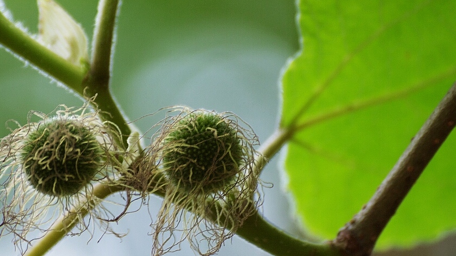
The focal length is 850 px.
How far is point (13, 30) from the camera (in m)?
0.122
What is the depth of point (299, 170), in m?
0.166
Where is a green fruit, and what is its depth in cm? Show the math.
Pixel: (61, 156)
Edges: (25, 175), (96, 138)
Span in the image = √((96 − 25)² + (175 − 138)²) = 80 px
Actual span ≈ 1.2 cm
Depth = focal length × actual span ÷ span in the image = 850 × 1.2 ÷ 80 = 12.8 cm
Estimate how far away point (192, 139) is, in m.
0.128
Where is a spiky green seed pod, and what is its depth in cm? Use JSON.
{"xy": [47, 172], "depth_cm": 12.7}
